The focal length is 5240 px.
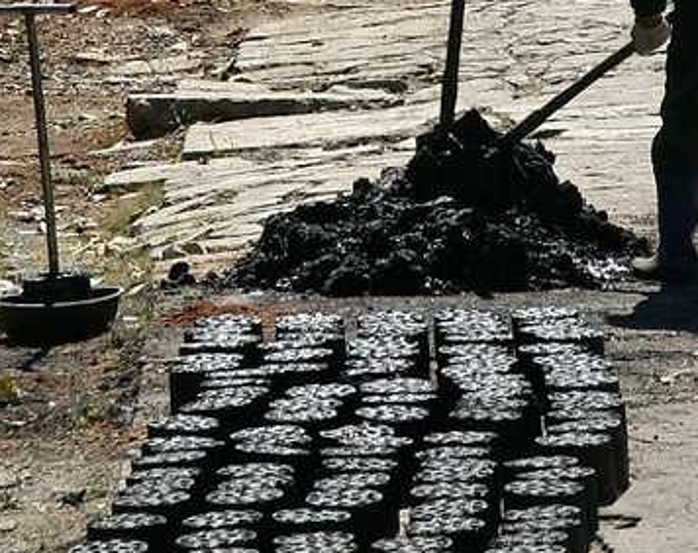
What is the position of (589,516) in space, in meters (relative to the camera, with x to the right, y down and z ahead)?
(0.53, 0.53, 11.62)

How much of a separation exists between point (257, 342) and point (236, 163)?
6.56 metres

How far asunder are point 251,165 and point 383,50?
152 inches

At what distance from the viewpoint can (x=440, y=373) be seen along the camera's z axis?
44.7 feet

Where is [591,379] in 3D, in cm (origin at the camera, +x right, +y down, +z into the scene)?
(61, 26, 1324)

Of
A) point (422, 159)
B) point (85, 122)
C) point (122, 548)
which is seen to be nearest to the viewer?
point (122, 548)

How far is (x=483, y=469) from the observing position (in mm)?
11958

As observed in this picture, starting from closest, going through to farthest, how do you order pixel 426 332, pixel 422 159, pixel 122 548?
pixel 122 548, pixel 426 332, pixel 422 159

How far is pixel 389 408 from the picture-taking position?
1301cm

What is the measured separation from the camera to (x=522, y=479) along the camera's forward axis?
11801 millimetres

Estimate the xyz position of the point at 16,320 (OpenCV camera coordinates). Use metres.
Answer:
(-1.00, 0.13, 15.75)

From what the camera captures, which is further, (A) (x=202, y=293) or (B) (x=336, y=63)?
(B) (x=336, y=63)

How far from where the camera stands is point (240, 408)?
1317cm

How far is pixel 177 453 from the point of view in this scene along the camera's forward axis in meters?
12.5

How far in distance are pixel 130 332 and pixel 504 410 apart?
331 cm

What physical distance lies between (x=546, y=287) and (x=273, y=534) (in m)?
4.85

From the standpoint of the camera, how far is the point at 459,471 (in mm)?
11990

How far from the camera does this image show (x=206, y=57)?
25.6m

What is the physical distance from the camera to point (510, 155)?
17085 mm

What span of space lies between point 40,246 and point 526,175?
9.18ft

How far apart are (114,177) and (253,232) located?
2910 mm

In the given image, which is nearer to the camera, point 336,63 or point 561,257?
point 561,257

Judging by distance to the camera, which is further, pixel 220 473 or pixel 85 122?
pixel 85 122
